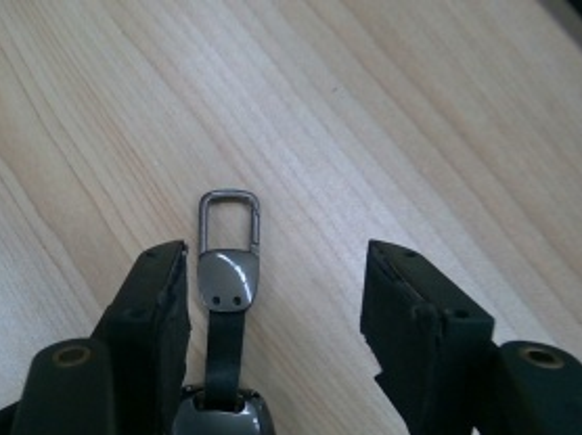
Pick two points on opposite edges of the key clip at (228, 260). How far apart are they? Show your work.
Actual size ≈ 4.3 cm
Edges: (228, 189), (228, 310)
Apparent size = 310 − 189 = 121 px
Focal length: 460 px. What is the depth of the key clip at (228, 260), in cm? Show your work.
Depth = focal length × actual size / apparent size = 460 × 4.3 / 121 = 16.3 cm
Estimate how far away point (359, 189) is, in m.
0.163
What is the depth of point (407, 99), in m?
0.169
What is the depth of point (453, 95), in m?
0.168
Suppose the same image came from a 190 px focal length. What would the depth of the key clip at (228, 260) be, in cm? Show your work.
Depth = focal length × actual size / apparent size = 190 × 4.3 / 121 = 6.8 cm
